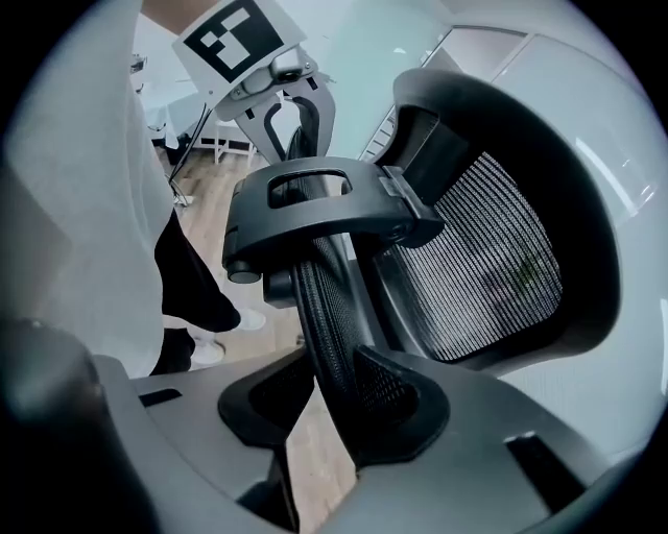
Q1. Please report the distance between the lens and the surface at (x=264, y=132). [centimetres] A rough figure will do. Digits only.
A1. 13

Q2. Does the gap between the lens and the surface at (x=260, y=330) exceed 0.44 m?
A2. yes

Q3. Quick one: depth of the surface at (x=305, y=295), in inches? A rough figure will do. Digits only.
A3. 4

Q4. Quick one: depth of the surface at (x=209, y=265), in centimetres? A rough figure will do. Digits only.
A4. 80

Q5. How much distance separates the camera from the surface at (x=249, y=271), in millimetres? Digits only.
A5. 100

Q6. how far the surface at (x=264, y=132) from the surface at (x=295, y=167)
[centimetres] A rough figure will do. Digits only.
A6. 8

